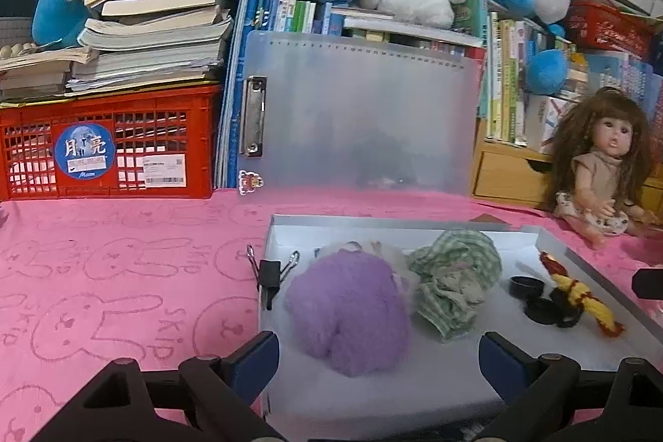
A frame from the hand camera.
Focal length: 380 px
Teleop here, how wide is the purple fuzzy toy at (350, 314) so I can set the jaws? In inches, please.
2.9 inches
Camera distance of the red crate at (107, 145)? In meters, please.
0.393 meters
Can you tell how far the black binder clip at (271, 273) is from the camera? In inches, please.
10.0 inches
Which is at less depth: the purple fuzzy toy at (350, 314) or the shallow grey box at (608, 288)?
The purple fuzzy toy
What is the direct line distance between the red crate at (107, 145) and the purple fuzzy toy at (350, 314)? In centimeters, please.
42.1 centimeters
